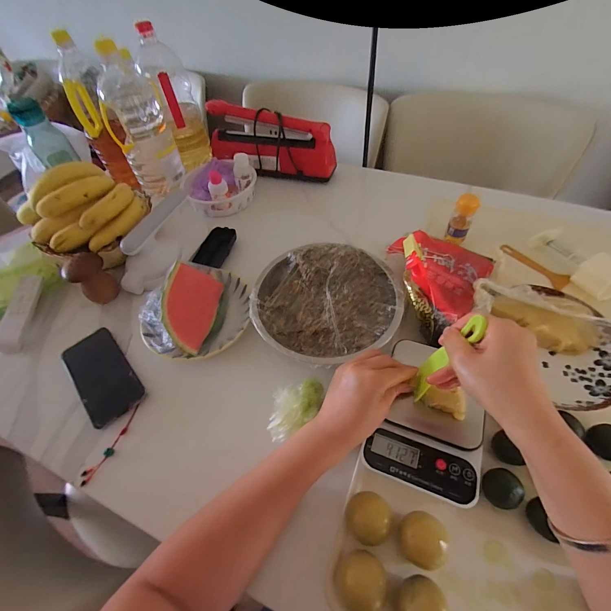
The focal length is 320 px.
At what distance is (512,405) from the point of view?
260mm

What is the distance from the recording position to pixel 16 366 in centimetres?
50.0

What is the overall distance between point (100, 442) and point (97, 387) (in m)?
0.079

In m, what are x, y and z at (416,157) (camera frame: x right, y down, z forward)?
(0.302, -0.400, 0.871)

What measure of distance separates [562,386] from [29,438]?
2.335 ft

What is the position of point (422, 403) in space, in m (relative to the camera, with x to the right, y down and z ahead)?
(0.144, 0.121, 0.394)

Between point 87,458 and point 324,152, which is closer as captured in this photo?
point 87,458

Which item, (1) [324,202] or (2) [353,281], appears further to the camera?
(1) [324,202]

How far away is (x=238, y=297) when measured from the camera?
1.748ft

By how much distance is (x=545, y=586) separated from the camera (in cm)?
31.6

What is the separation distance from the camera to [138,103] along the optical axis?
577mm

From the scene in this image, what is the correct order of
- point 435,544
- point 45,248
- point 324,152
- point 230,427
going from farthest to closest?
point 324,152
point 45,248
point 230,427
point 435,544

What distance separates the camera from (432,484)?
35.6 centimetres

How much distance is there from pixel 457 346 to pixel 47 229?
62.0 centimetres

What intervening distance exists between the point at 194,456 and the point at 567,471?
1.415ft

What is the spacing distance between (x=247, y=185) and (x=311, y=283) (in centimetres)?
31.8

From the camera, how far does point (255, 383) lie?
0.491m

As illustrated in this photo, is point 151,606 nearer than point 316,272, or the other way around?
point 151,606

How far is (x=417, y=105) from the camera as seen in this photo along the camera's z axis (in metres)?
0.800

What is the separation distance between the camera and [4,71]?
3.113ft

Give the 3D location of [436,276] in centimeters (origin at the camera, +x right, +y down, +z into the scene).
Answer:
(18.9, -4.2, 46.4)

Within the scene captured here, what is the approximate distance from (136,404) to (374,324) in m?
0.350

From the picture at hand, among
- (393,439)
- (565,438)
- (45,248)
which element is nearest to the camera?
(565,438)
